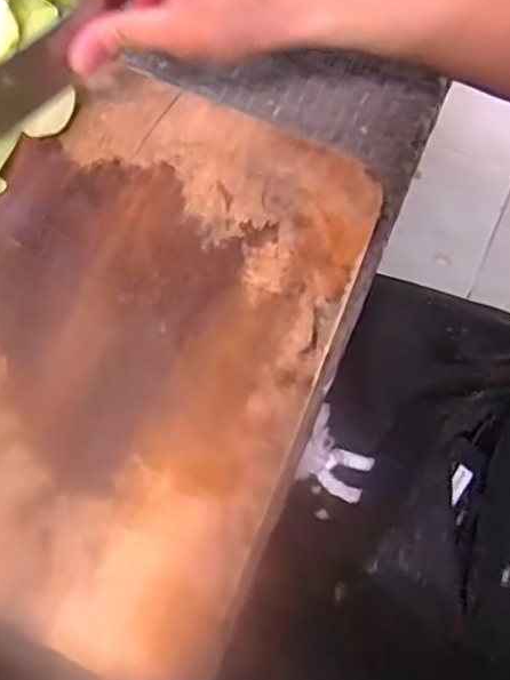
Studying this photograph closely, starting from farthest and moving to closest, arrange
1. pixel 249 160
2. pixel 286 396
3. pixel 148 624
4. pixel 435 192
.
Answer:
1. pixel 435 192
2. pixel 249 160
3. pixel 286 396
4. pixel 148 624

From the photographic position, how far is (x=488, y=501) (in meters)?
0.450

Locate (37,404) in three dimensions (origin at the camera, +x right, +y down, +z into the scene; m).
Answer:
(-0.109, 0.031, 0.327)

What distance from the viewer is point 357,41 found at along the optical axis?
0.341 metres

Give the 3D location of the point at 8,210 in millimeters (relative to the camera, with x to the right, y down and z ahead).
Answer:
(-141, -73, 354)

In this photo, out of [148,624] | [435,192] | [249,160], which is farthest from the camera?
[435,192]

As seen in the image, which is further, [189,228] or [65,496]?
[189,228]

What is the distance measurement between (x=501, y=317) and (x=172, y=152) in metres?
0.348

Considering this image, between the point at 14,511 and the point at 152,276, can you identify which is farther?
the point at 152,276

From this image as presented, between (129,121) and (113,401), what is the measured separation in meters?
0.169

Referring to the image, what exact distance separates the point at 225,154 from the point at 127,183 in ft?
0.203

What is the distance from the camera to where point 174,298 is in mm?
352

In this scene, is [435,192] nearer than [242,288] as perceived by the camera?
No

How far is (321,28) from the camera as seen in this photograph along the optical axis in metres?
0.330

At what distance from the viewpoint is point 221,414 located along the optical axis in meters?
0.337

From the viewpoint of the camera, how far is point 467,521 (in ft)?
1.479

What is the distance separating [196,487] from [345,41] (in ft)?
0.798

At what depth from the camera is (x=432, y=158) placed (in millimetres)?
1240

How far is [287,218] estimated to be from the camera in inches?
14.58

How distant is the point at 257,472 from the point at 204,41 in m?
0.218

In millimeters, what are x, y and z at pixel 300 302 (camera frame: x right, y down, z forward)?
(23, -21, 357)

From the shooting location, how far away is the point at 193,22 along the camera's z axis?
31.2 centimetres

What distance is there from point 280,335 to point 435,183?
3.374 feet
